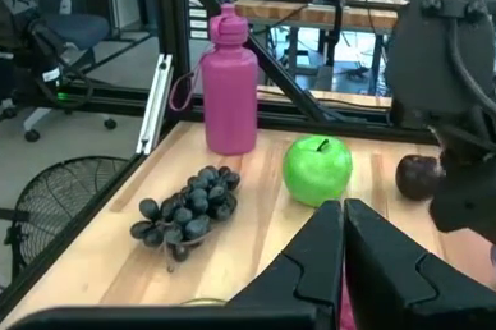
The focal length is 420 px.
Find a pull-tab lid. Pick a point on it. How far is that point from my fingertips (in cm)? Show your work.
Where the fingertips would meet: pixel (351, 222), depth ≈ 10.9 cm
Pull-tab lid: pixel (229, 26), depth ≈ 50.9 cm
Ahead = object depth - fingertip depth = 50.9 - 10.9 = 40.0 cm
Right of the fingertips ≈ -11.0 cm
Down from the fingertips ≈ -17.1 cm
Total distance = sqrt(ahead^2 + right^2 + down^2) = sqrt(40.0^2 + (-11.0)^2 + (-17.1)^2) = 44.9 cm
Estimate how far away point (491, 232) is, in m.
0.311
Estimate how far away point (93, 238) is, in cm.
41.6
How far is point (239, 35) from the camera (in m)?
0.516
